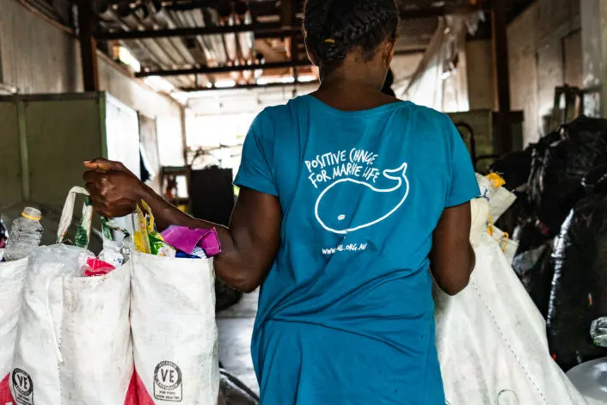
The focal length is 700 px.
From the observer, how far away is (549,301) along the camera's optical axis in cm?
223

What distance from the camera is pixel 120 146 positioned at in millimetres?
5383

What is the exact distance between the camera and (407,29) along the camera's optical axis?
35.0 ft

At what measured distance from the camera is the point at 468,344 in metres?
1.53

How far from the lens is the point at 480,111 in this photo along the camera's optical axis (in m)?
6.28

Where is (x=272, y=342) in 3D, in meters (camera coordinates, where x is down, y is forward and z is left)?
(0.23, 1.13, 0.05)

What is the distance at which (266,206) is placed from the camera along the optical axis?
46.9 inches

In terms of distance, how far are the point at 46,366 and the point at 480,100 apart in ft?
30.5

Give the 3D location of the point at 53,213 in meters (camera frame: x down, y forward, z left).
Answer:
(0.07, 4.27, 1.52)

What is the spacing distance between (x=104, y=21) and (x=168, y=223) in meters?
7.66

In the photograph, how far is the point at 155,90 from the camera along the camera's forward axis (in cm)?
1204

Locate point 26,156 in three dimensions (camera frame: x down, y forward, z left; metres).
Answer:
(-0.32, 4.82, 1.90)

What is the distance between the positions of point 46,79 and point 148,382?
620 centimetres

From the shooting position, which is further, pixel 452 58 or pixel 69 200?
pixel 452 58

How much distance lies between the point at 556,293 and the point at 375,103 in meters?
1.25

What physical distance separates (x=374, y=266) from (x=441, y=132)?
247 millimetres

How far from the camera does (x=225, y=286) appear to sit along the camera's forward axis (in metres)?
6.38

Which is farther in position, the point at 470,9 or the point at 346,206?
the point at 470,9

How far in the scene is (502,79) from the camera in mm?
7092

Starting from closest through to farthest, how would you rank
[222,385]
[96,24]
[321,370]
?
[321,370] → [222,385] → [96,24]

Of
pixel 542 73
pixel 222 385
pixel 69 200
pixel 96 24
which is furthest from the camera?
pixel 542 73

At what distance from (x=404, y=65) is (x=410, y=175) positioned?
39.8ft

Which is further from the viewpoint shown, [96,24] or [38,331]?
[96,24]
